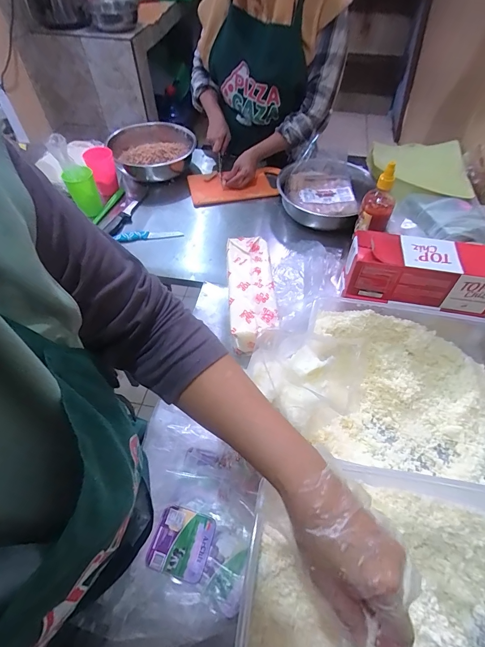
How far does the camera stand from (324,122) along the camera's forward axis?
99.1 centimetres

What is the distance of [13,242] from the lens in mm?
203

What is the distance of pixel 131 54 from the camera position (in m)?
1.564

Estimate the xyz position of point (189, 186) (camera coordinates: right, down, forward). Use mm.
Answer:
(-157, -403, 1001)

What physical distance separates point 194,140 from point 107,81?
99.4 centimetres

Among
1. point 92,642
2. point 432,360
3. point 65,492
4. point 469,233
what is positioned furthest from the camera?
point 469,233

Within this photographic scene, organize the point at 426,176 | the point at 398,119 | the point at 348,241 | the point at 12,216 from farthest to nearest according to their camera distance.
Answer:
the point at 398,119, the point at 426,176, the point at 348,241, the point at 12,216

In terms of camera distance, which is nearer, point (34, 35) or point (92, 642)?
point (92, 642)

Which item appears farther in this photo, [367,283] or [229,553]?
[367,283]

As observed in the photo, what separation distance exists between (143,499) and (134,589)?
0.376ft

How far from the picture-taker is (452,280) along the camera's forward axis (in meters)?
0.576

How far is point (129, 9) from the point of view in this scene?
1.528 meters

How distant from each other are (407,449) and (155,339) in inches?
18.00

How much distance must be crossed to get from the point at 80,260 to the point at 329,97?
3.197ft

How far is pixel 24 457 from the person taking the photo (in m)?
0.205

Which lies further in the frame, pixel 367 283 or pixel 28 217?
pixel 367 283

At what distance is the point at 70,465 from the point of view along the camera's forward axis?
240 mm

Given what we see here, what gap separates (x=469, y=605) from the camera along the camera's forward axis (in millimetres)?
371

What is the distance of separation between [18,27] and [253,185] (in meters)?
1.499

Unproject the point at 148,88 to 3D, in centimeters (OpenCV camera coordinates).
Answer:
(-48.0, -120.1, 174.7)

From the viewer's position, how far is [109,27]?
150.9 centimetres

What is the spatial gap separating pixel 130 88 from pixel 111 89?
0.294ft

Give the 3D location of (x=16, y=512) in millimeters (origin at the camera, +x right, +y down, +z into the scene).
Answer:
(-139, 116, 208)
